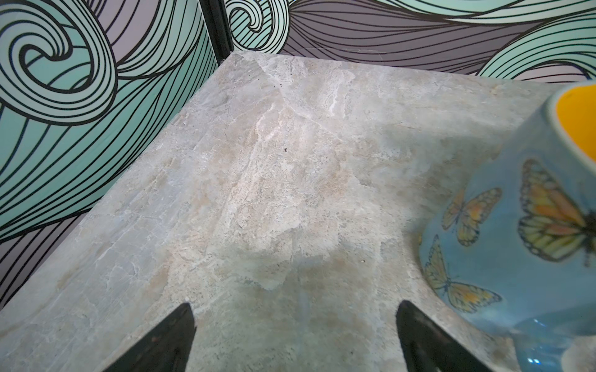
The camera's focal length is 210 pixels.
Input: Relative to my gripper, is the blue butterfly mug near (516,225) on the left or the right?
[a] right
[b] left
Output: [a] right
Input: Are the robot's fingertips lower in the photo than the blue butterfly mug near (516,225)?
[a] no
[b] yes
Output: [b] yes
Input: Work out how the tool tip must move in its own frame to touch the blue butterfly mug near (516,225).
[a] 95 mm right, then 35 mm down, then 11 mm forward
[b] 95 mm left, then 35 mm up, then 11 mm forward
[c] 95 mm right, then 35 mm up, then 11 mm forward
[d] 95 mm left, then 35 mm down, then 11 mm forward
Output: [c] 95 mm right, then 35 mm up, then 11 mm forward
